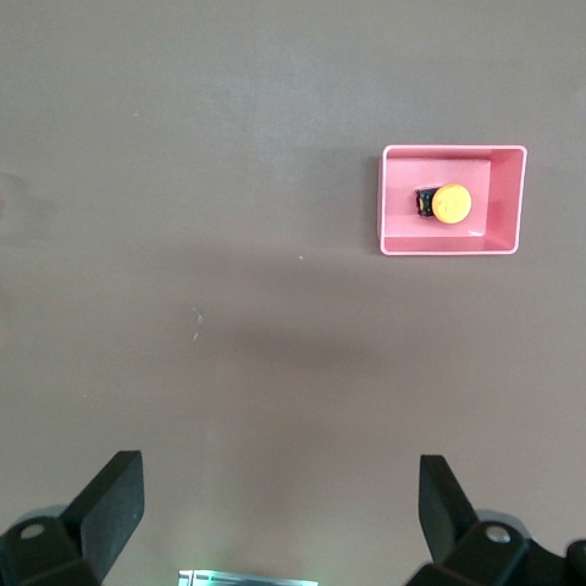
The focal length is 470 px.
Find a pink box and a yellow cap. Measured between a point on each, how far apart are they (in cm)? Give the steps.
Pink box: pixel (491, 171), depth ~ 53.8 cm
Yellow cap: pixel (451, 204), depth ~ 46.7 cm
Gap across the image ~ 8.4 cm
Depth gap = 53.8 - 46.7 = 7.1 cm
Straight-line distance = sqrt(gap across the image**2 + depth gap**2) = sqrt(8.4**2 + 7.1**2) = 11.0 cm
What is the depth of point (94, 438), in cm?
60.6
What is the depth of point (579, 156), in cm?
54.2
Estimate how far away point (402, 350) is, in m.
0.59
